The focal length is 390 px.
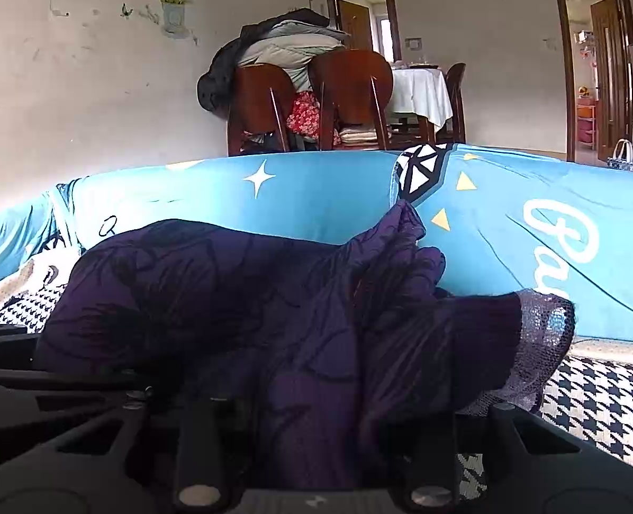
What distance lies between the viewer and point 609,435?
220mm

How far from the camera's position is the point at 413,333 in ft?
0.32

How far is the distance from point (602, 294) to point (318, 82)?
1512 millimetres

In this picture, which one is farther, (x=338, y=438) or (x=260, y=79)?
(x=260, y=79)

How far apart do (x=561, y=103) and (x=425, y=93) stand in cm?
254.1

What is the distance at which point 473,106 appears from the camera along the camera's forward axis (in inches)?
140.07

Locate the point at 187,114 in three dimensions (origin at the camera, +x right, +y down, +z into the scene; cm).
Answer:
(-57.7, -65.3, 163.9)

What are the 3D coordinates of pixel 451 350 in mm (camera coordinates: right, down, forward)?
(33, 22, 90)

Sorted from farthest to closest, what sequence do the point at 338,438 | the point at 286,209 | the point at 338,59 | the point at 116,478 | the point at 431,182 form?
the point at 338,59, the point at 286,209, the point at 431,182, the point at 338,438, the point at 116,478

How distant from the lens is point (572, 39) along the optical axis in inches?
125.03

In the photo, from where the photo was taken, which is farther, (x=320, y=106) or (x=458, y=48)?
(x=458, y=48)

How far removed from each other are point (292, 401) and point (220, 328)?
93 mm

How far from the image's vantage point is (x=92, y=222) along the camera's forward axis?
0.68 metres

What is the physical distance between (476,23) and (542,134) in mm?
1292

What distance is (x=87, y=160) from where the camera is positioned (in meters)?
1.21

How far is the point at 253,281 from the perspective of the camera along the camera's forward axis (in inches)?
7.54

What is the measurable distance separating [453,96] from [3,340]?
85.48 inches

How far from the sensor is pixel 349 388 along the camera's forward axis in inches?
3.61

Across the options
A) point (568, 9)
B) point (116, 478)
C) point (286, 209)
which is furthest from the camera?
point (568, 9)

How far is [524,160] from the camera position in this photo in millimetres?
369

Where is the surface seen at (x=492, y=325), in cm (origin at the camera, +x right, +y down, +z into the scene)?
(4.4, 1.6, 9.1)

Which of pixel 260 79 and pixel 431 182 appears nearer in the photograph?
pixel 431 182

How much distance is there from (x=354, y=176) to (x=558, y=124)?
3908mm
